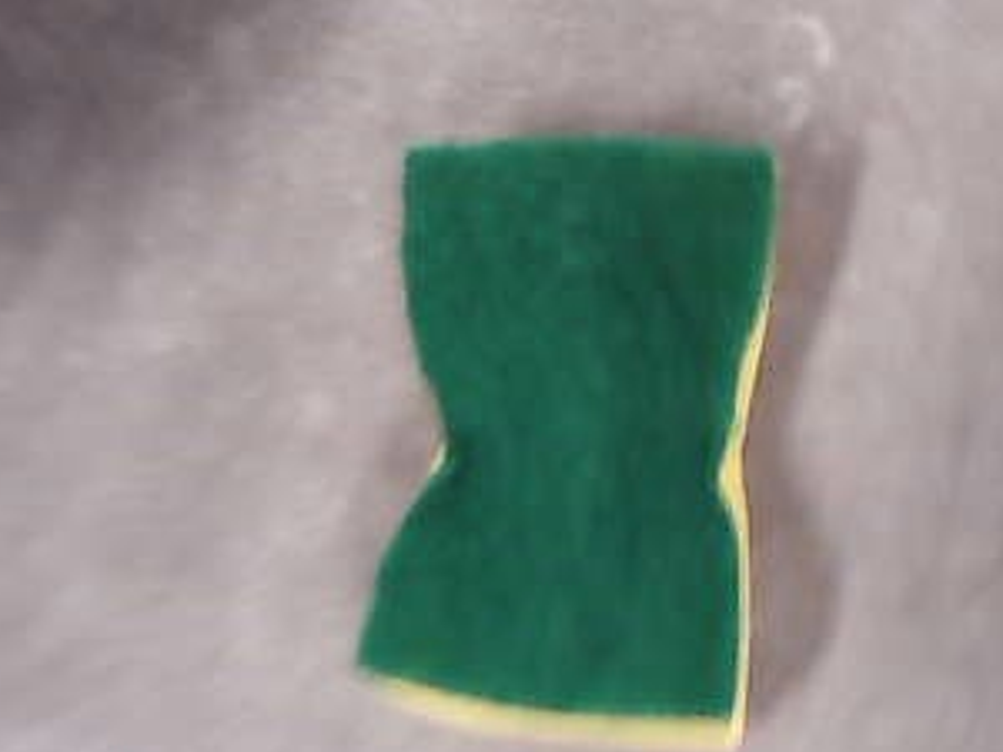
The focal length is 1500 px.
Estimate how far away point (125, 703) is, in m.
0.31
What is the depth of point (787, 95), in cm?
29.2
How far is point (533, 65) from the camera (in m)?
0.31
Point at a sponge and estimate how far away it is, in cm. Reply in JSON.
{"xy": [580, 432], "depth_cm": 25.6}
